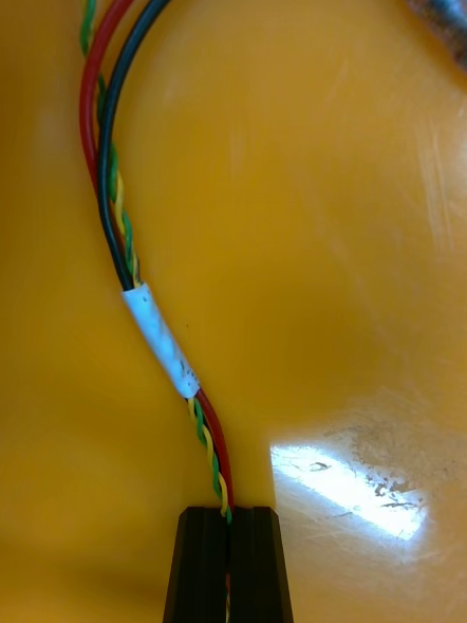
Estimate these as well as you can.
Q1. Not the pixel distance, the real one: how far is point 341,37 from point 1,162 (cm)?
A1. It's about 5.6 cm.

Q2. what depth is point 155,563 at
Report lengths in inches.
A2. Approximately 4.1 in.

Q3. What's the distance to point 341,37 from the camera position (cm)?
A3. 6.1 cm from the camera.

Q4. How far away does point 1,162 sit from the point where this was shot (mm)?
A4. Somewhere near 67 mm.

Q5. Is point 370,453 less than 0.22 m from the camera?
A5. Yes.

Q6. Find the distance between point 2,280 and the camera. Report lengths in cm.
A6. It's 7.4 cm away.

